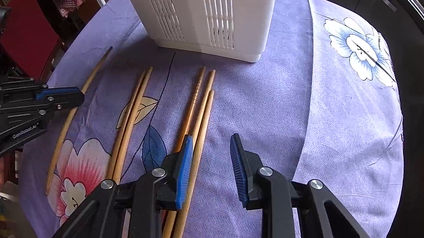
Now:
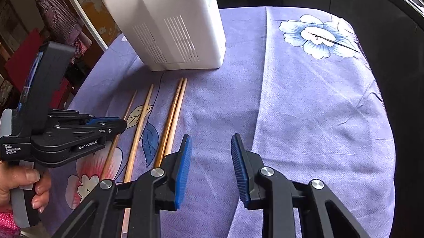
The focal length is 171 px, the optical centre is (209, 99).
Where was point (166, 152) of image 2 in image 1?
hidden
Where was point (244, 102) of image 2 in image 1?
[287, 123]
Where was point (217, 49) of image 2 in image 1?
[263, 41]
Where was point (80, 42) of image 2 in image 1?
out of view
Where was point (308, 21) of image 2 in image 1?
[352, 27]
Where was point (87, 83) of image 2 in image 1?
[73, 49]
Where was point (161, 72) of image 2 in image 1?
[172, 51]
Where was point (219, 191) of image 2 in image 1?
[243, 230]
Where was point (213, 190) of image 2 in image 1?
[236, 230]
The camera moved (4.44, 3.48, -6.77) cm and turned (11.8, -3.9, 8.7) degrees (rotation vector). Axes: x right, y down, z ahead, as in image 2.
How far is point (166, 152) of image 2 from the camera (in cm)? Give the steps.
Match in image 1: hidden, so can't triangulate
Depth by eye ≈ 18.6 cm
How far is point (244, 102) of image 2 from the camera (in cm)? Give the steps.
Match in image 1: (287, 123)
Lens distortion: too large to triangulate
Depth by eye ≈ 20.3 cm
